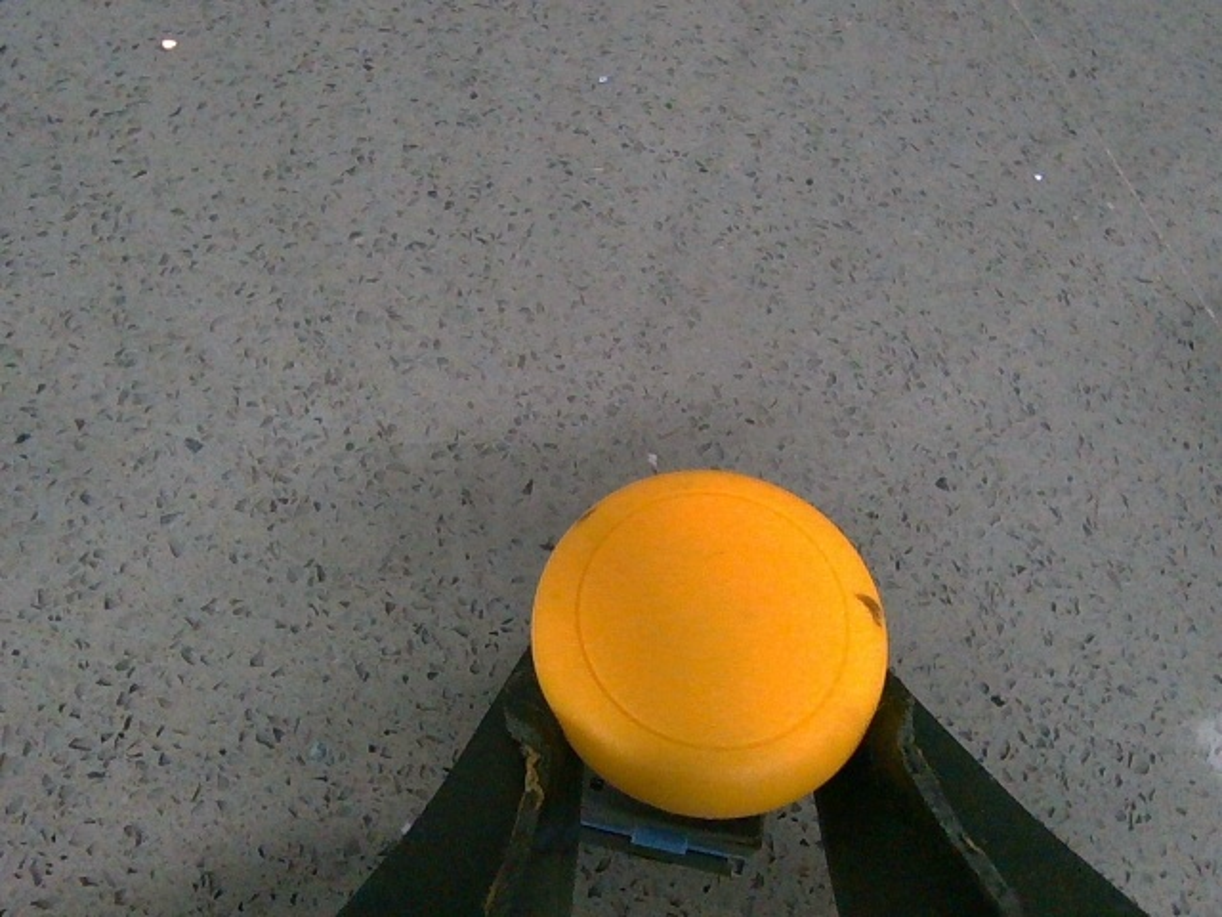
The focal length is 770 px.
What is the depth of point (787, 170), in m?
0.21
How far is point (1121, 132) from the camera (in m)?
0.24
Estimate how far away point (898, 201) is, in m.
0.21
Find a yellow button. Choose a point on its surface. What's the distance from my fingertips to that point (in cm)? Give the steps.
Where the fingertips would meet: pixel (687, 608), depth: about 10.2 cm
Yellow button: pixel (711, 629), depth: about 7.5 cm
Ahead = object depth - fingertip depth = 7.5 - 10.2 = -2.7 cm
Right of the fingertips: about 0.0 cm
Down from the fingertips: about -0.3 cm
Total distance = sqrt(ahead^2 + right^2 + down^2) = sqrt((-2.7)^2 + 0.0^2 + (-0.3)^2) = 2.7 cm
